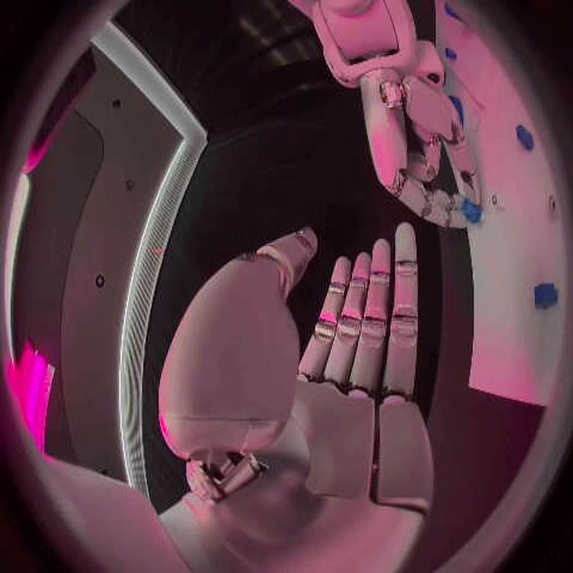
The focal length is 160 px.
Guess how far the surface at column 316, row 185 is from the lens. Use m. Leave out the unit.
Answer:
0.731
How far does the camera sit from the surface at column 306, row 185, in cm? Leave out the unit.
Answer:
75.4
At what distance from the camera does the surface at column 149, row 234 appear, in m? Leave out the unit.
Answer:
0.968
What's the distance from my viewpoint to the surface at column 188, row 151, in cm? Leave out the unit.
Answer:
120.3
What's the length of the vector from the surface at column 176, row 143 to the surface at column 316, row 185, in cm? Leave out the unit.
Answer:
145.7
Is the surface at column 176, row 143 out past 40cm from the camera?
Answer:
yes
